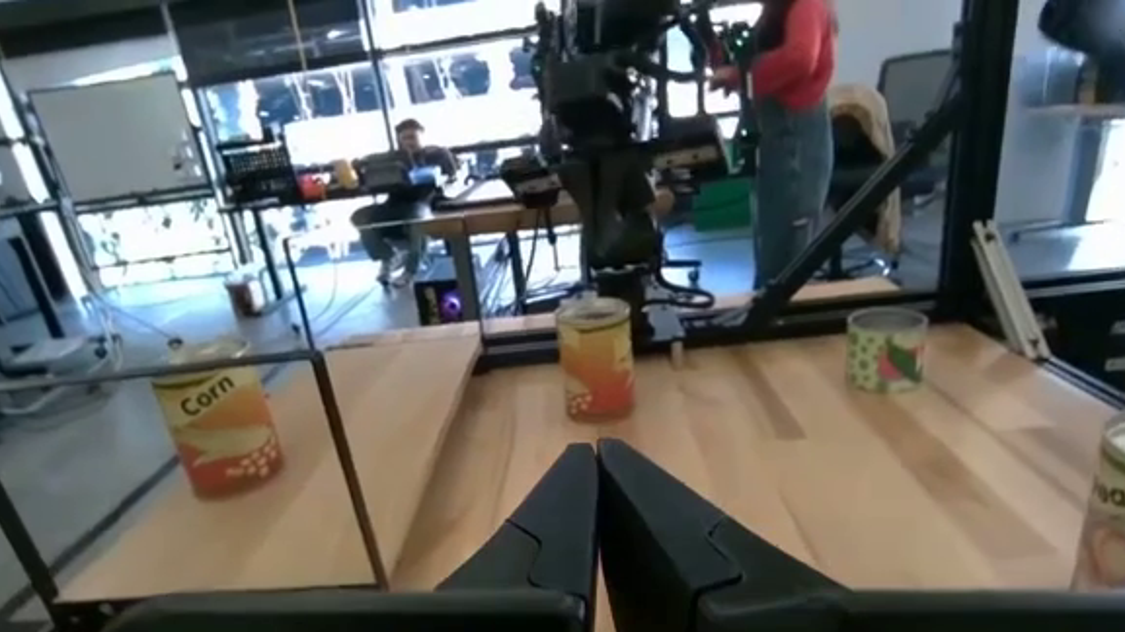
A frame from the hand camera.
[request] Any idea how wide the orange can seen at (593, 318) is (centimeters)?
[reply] About 6.6 cm
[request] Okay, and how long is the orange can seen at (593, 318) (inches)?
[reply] About 4.2 in
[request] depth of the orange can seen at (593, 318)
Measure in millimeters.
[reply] About 545 mm
